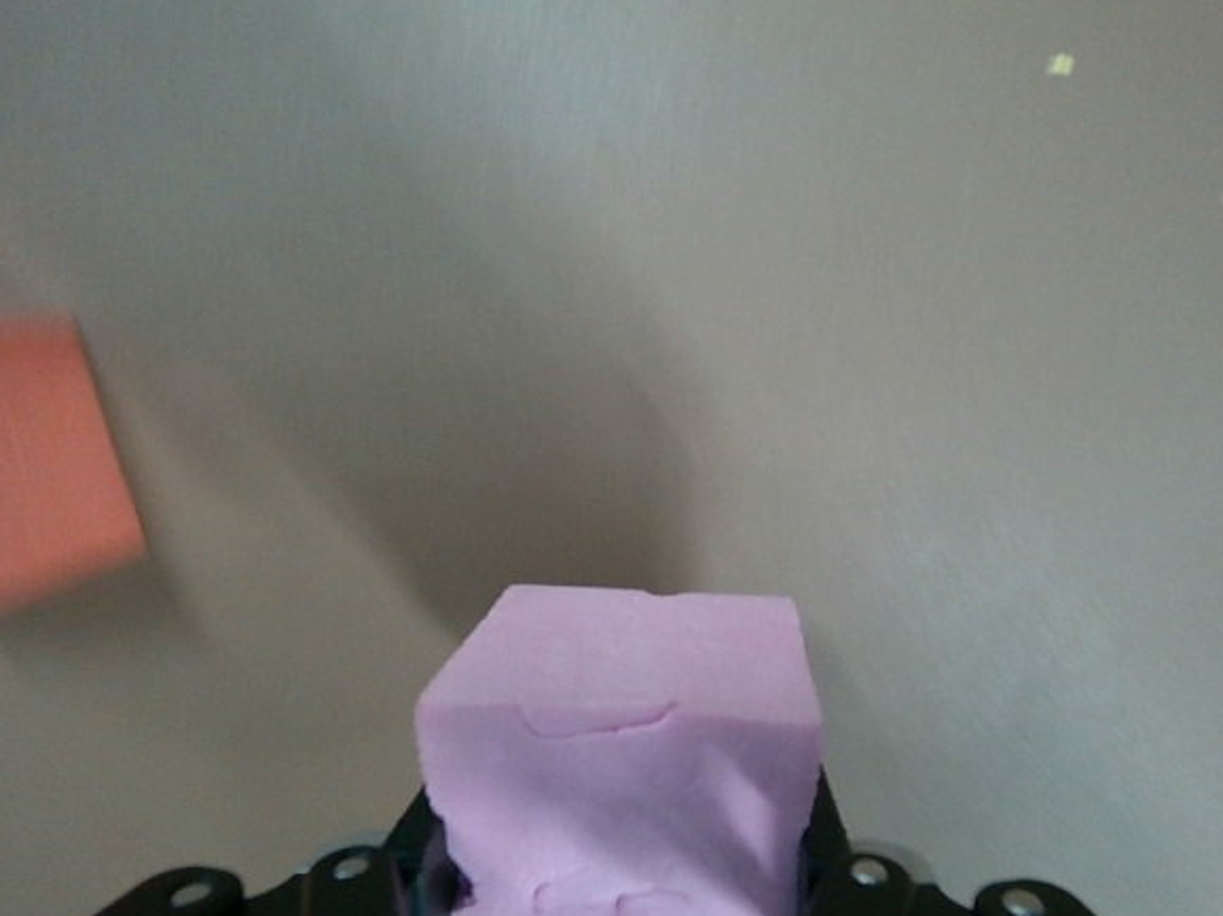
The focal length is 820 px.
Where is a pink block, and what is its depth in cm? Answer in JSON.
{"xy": [623, 749], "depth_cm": 12.4}
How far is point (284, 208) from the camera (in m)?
0.211
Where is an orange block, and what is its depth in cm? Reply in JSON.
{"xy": [68, 513], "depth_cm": 20.6}
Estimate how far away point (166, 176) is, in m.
0.210
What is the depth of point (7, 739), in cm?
24.8
